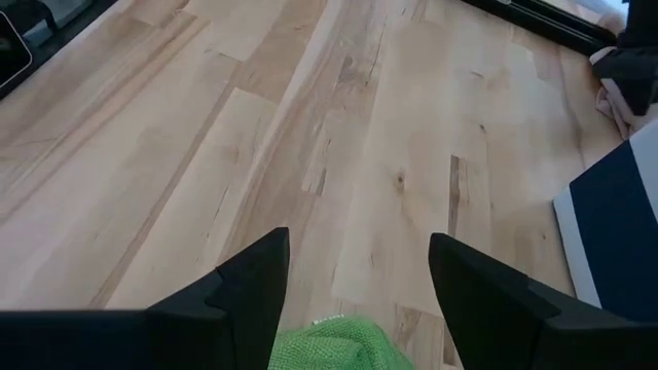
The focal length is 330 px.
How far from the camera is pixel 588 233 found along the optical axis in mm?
289

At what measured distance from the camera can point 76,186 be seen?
0.738 ft

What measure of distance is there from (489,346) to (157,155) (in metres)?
0.252

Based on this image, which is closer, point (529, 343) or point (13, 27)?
point (529, 343)

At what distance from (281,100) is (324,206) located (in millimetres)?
116

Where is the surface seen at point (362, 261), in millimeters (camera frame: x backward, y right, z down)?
(-256, 25, 58)

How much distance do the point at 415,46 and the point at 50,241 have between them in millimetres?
417

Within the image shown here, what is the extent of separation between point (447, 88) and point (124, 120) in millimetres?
340

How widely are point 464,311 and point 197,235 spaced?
195 millimetres

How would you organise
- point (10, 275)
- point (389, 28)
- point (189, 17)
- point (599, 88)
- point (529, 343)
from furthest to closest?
point (599, 88) → point (389, 28) → point (189, 17) → point (10, 275) → point (529, 343)

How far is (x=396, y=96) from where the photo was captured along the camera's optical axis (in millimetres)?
364

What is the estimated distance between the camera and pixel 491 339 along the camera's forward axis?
2.84 inches

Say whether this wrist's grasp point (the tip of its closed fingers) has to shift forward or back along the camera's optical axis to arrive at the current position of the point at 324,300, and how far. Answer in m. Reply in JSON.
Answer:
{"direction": "forward", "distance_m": 0.124}

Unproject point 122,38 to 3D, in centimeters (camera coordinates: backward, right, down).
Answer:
(-30.0, -18.9, -13.5)

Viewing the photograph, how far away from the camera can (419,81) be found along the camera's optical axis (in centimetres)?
38.9

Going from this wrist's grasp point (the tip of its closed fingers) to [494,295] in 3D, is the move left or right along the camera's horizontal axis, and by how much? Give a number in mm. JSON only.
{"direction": "right", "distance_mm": 25}

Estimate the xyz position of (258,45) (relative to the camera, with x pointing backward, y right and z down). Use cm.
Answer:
(-34.4, -7.4, -14.7)

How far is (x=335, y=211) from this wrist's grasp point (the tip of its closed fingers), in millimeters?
162

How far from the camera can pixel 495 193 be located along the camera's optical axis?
1.087 feet

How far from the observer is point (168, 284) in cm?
21.1

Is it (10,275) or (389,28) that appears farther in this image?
(389,28)

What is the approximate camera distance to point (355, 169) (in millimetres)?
299

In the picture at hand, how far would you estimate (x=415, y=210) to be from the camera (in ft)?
0.966

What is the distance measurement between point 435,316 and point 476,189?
0.458 feet

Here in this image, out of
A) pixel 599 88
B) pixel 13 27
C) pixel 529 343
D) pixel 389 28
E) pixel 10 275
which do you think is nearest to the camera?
pixel 529 343

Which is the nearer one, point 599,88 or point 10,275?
point 10,275

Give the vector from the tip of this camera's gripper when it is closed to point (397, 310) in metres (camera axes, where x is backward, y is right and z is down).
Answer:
(-0.134, 0.040, 0.074)
